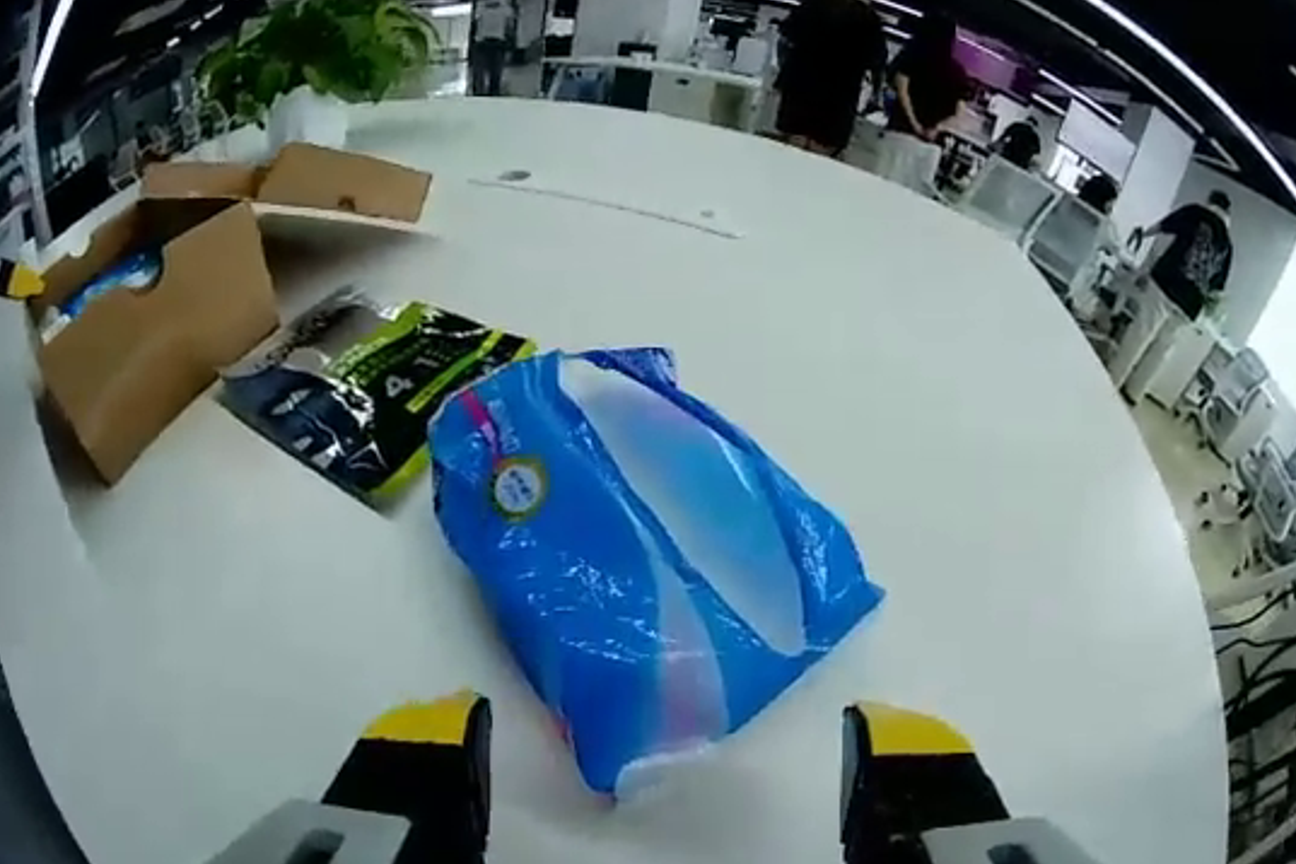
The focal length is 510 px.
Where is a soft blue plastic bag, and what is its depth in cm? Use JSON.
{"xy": [664, 580], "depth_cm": 12.1}
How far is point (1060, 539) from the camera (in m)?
0.22
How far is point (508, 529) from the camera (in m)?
0.13
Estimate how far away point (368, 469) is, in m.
0.19
